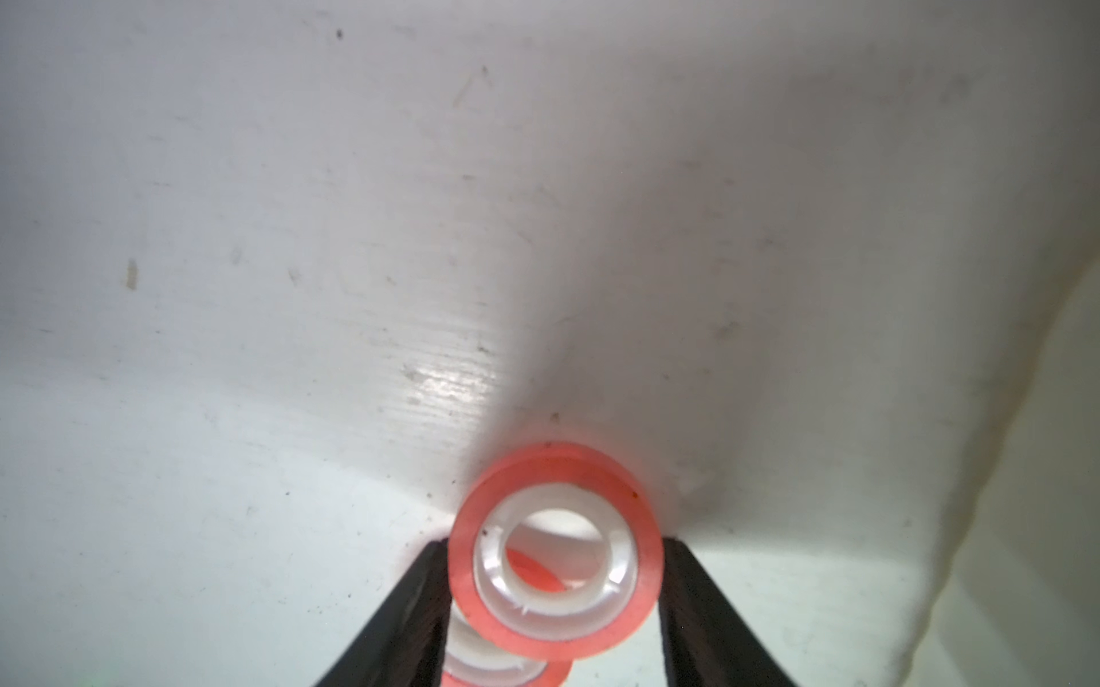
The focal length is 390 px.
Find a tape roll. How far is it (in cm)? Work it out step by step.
Pixel: (547, 626)
Endpoints: (448, 551), (663, 551)
Size in the image = 663 − 448 = 215 px
Physical size ≈ 5.0 cm
Distance from the camera = focal length × physical size / size in the image = 390 × 5.0 / 215 = 9.1 cm
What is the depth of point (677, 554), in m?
0.086
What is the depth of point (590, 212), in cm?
7.4
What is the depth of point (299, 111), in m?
0.072
